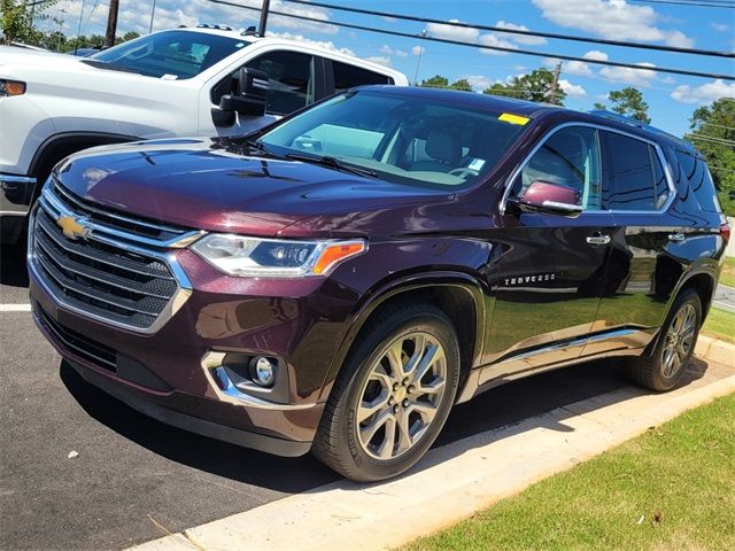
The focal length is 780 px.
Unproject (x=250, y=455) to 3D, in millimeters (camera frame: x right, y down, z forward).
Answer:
(-578, 891, 3865)

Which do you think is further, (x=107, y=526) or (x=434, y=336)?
(x=434, y=336)

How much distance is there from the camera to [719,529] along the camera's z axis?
3719mm

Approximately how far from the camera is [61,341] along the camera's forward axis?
11.6 ft

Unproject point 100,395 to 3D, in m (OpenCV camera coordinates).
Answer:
(-1.40, 0.63, 4.09)

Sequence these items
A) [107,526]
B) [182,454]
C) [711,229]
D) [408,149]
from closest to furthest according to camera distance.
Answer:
1. [107,526]
2. [182,454]
3. [408,149]
4. [711,229]

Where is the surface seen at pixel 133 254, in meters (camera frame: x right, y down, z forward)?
(-0.95, -0.09, 3.18)

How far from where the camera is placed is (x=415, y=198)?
11.9ft

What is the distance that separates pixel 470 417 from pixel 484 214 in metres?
1.60

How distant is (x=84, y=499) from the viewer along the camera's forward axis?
10.3 feet

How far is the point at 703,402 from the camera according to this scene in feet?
19.2

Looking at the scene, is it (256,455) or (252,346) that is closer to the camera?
(252,346)

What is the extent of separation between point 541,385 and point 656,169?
1.78m

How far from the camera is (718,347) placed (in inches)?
312

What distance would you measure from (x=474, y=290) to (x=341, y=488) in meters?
1.13

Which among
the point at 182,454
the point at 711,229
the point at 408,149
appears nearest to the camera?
the point at 182,454

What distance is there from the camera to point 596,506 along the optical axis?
3.69 m

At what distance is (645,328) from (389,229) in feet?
9.41

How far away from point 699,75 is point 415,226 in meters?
18.8

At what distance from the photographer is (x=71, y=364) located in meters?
3.51

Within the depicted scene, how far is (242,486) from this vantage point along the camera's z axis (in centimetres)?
353

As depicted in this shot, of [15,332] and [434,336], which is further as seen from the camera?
[15,332]

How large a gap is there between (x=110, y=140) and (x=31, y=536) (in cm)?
359
